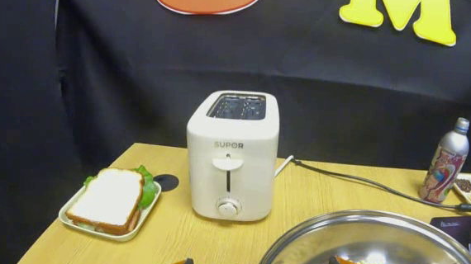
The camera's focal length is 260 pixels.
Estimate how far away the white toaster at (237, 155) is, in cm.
31.9
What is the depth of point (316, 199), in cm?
44.4
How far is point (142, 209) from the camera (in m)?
0.34
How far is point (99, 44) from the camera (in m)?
0.48
